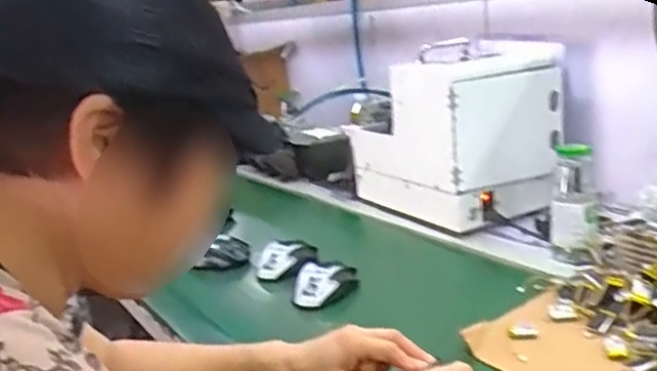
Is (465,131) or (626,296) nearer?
(626,296)

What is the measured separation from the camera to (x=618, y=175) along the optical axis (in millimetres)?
1212

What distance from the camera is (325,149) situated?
508 mm

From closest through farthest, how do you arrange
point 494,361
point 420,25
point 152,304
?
1. point 494,361
2. point 152,304
3. point 420,25

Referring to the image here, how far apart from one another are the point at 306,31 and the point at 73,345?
4.990 feet

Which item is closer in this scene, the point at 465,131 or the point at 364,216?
the point at 465,131

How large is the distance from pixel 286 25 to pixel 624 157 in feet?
3.147

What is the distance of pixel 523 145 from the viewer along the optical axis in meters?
1.056

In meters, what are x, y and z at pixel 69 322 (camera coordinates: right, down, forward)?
(-0.241, 0.127, 0.613)

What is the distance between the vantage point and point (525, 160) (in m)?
1.071

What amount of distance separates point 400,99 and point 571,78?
27.8cm

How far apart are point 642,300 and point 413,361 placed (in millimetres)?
283

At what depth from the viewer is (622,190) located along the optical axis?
1203 mm

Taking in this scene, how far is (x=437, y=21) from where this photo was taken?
132.8 centimetres

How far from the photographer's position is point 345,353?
25.24 inches

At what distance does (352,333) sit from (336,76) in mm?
1233

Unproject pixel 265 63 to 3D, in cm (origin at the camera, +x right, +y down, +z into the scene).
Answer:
(-17.5, -34.0, 183.3)

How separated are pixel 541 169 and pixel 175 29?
79.5 cm

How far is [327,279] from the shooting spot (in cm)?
90.3

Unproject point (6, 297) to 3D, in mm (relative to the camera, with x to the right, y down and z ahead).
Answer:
(-170, 59, 348)

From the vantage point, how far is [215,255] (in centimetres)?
103.1

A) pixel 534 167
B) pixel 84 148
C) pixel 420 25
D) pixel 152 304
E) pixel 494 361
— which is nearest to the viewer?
pixel 84 148

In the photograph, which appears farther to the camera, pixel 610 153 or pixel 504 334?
pixel 610 153
